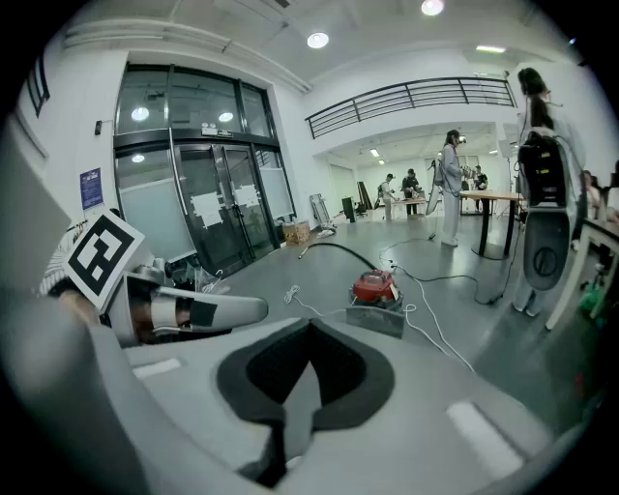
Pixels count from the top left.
The distance between the lens and the point at (397, 274) is one hundred forty-three centimetres.
Comparing how far the vacuum cleaner at (375, 284) and the point at (317, 122) are from the camera, the nearer is the vacuum cleaner at (375, 284).
From the lens, the point at (235, 174) is about two hundred fifty-two centimetres away.
Between the vacuum cleaner at (375, 284) and the point at (333, 179), the distance is five hundred thirty centimetres.
